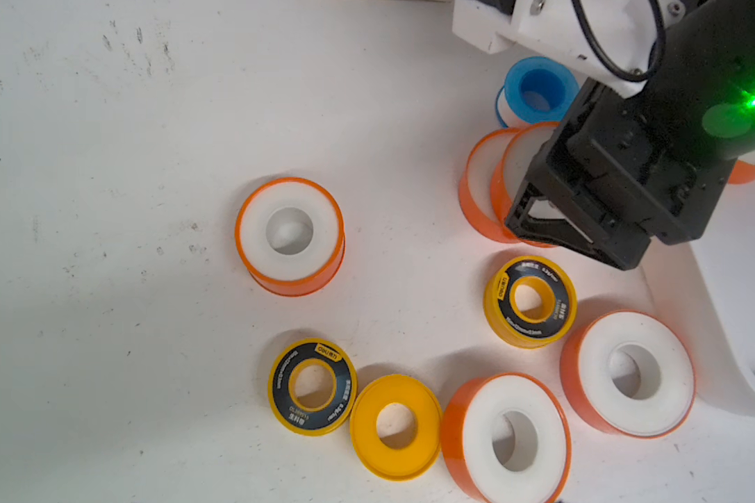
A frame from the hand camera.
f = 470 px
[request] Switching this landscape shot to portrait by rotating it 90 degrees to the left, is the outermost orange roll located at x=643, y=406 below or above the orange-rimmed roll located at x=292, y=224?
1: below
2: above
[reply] 2
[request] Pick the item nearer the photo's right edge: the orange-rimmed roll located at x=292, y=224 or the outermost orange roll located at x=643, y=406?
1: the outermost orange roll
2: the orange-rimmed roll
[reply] 1
